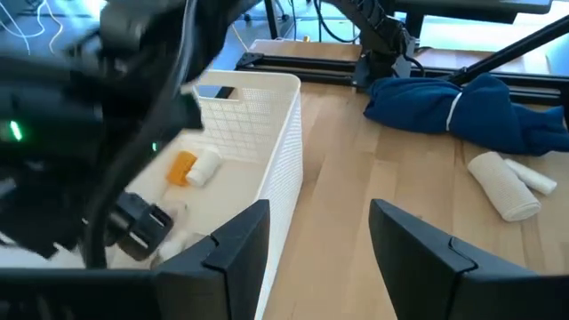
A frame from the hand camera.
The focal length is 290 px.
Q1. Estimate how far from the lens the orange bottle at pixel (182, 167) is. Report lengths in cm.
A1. roughly 57.3 cm

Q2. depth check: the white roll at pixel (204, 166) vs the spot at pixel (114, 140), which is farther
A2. the white roll at pixel (204, 166)

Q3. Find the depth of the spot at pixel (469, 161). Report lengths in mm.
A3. roughly 522 mm

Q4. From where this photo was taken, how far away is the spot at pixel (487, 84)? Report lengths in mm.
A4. roughly 501 mm

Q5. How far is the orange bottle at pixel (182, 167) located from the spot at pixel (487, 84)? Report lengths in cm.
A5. roughly 58.4 cm

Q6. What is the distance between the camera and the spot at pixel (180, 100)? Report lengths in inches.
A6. roughly 9.1 in

